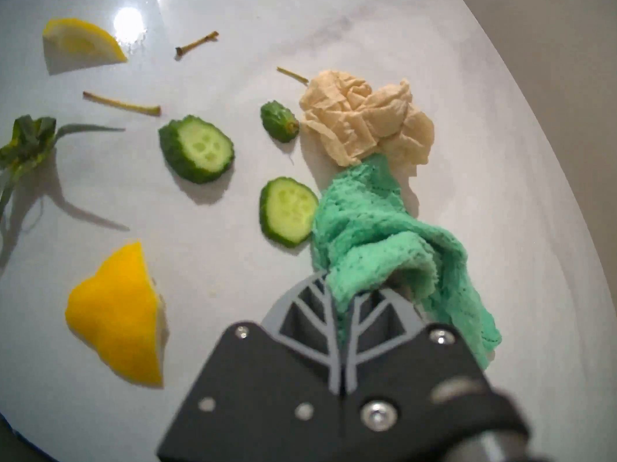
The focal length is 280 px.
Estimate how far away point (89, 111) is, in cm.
8.8
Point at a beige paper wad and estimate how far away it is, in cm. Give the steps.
Pixel: (365, 122)
Endpoints: (301, 114), (434, 131)
Apparent size = sqrt((434 - 301)**2 + (131 - 114)**2) = 134 px
True size ~ 7.3 cm
Distance = focal length * true size / apparent size = 280 * 7.3 / 134 = 15.3 cm
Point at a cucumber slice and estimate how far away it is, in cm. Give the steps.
Pixel: (288, 210)
Endpoints: (259, 205), (313, 218)
Apparent size = sqrt((313 - 259)**2 + (218 - 205)**2) = 56 px
True size ~ 2.5 cm
Distance = focal length * true size / apparent size = 280 * 2.5 / 56 = 12.5 cm
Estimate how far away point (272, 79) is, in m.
0.149
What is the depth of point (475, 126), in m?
0.311
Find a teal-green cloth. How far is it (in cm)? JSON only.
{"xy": [377, 234], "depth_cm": 11.4}
